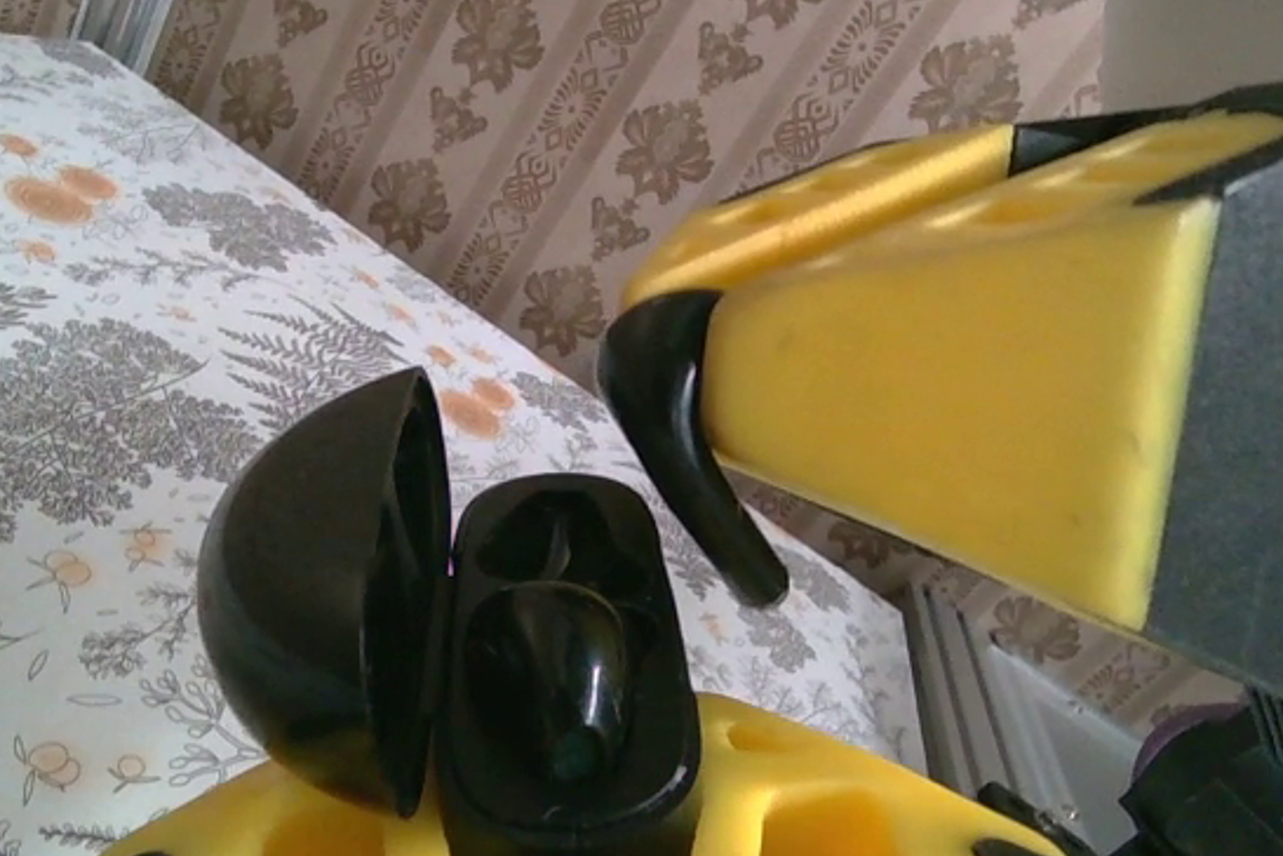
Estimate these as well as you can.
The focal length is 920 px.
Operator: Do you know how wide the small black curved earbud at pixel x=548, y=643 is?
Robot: Probably around 12 mm.
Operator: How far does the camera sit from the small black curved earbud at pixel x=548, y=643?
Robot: Depth: 64 mm.
